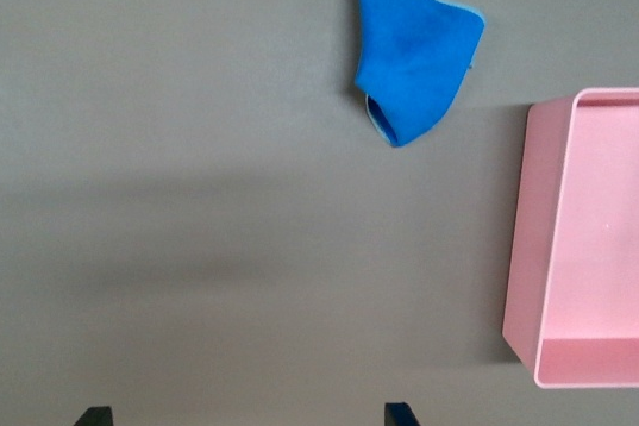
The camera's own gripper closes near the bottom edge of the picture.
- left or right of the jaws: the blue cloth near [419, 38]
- right
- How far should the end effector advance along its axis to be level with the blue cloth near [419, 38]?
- 33.7 centimeters
